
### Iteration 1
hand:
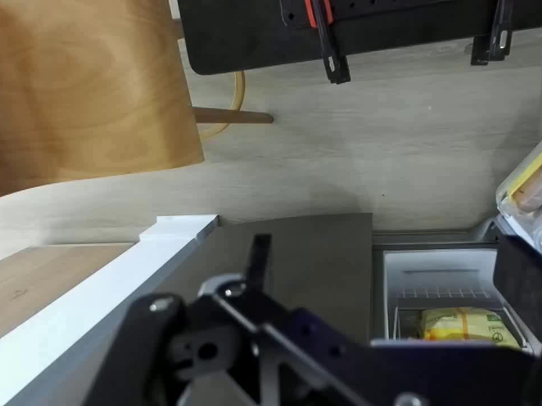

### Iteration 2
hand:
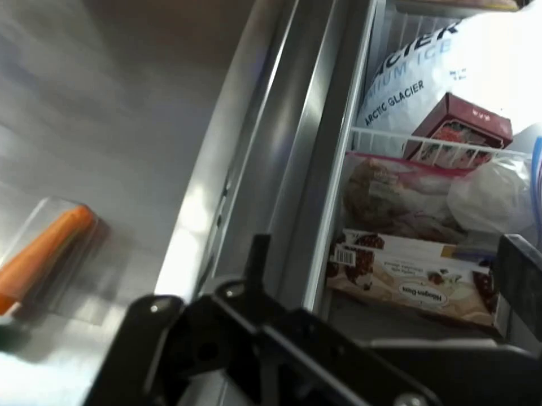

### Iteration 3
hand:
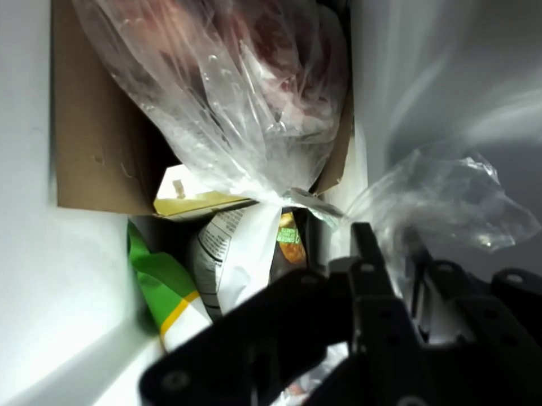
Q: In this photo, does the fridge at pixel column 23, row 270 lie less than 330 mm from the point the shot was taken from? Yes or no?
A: Yes
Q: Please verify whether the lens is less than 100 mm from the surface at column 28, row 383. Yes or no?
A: No
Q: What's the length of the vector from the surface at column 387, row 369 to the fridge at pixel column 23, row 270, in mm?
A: 136 mm
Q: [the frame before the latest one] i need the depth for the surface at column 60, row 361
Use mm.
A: 282 mm
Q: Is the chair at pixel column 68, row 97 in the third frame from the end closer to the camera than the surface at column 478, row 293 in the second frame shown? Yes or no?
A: No
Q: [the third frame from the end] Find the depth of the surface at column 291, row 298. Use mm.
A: 864 mm
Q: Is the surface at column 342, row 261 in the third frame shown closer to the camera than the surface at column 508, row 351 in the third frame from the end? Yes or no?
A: No
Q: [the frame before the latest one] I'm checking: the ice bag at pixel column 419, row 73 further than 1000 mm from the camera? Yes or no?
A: No
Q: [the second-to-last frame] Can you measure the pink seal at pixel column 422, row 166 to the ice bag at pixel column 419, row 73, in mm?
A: 156 mm
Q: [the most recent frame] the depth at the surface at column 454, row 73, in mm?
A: 162 mm
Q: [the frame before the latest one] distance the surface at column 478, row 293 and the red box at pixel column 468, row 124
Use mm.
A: 252 mm
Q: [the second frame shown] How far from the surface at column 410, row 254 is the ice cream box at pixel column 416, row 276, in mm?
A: 37 mm
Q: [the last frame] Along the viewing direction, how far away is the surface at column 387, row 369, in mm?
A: 76 mm
